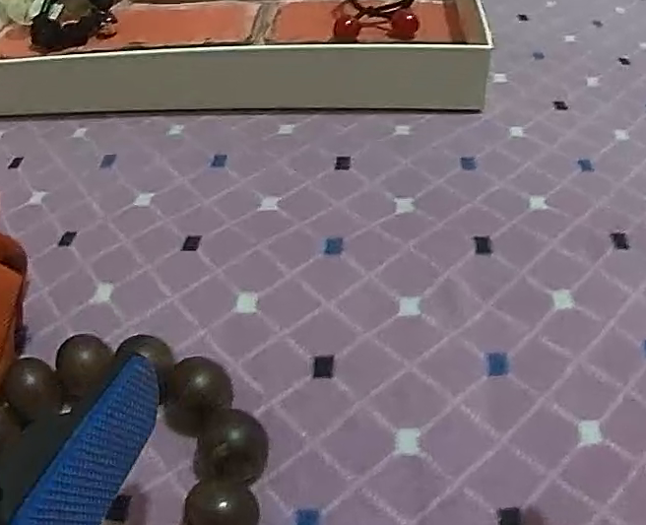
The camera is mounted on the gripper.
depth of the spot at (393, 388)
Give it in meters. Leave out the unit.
0.179

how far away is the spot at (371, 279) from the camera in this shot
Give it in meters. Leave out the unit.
0.210

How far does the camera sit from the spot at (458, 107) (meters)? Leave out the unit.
0.279

